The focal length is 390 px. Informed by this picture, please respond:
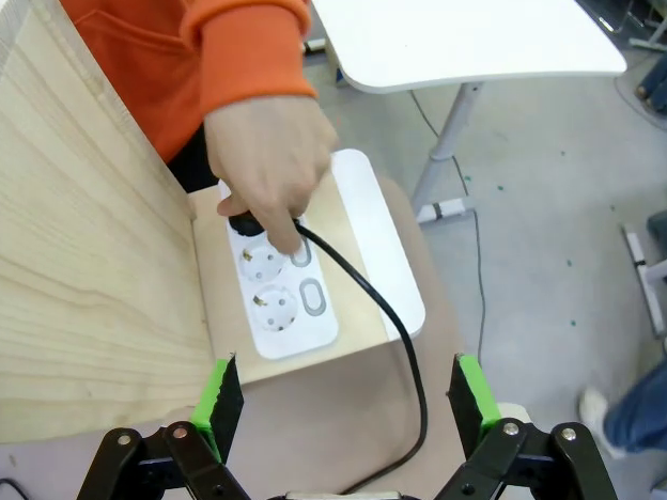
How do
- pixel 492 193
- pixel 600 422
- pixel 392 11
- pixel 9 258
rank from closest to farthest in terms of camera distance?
pixel 9 258 < pixel 392 11 < pixel 600 422 < pixel 492 193

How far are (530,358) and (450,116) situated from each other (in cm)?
92.6

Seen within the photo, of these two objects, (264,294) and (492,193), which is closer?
(264,294)

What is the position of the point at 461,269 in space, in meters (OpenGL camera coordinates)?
(0.462, -0.070, -1.349)

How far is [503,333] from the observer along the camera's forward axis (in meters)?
1.265

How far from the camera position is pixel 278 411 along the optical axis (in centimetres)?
36.3

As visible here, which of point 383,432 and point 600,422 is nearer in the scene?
point 383,432

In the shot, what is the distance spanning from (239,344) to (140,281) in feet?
0.446

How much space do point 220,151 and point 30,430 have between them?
0.606ft

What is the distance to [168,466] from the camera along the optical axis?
85mm

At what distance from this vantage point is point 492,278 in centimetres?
133.4

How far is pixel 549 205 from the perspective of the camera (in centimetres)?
143.5

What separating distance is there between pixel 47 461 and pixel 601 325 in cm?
170.1

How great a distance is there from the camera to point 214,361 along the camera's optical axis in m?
0.330

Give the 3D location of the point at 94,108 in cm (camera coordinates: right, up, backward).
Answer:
(-14.1, 8.4, -18.8)

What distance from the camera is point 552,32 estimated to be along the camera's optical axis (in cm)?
58.1

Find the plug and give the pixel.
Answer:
(243, 222)

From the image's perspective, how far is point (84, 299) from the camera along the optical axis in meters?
0.149
